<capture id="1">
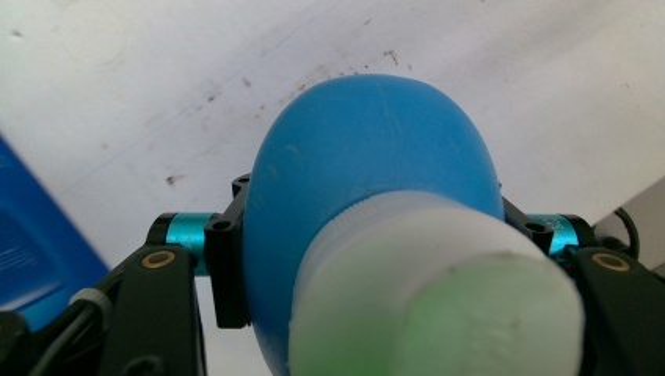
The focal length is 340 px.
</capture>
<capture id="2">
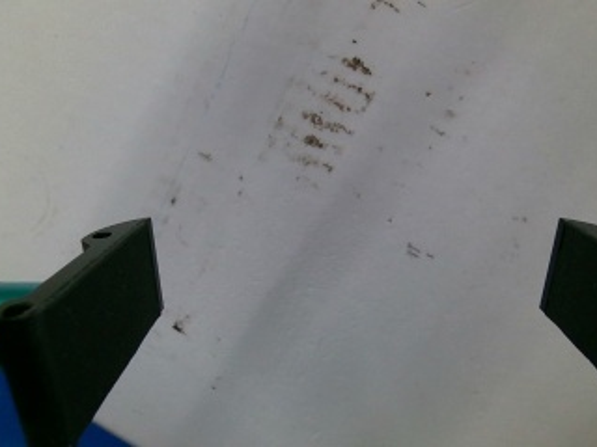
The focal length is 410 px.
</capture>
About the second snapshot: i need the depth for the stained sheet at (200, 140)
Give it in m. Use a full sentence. Measured from the camera, the stained sheet at (200, 140) is 0.226 meters away.
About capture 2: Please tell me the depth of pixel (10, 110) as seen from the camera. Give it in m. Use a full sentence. Pixel (10, 110) is at a depth of 0.238 meters.
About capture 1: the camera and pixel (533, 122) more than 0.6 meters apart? No.
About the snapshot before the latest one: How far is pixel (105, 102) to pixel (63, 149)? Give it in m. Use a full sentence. The vector from pixel (105, 102) to pixel (63, 149) has a length of 0.051 meters.
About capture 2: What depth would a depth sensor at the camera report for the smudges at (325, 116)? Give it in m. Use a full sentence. From the lens, the smudges at (325, 116) is about 0.215 meters away.
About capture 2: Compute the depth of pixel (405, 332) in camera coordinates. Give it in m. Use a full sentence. Relative to the camera, pixel (405, 332) sits at a depth of 0.227 meters.
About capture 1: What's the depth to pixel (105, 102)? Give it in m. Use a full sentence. Along the camera's viewing axis, pixel (105, 102) is 0.270 meters out.
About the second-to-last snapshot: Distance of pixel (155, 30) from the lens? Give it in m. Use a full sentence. Pixel (155, 30) has a depth from the camera of 0.267 meters.
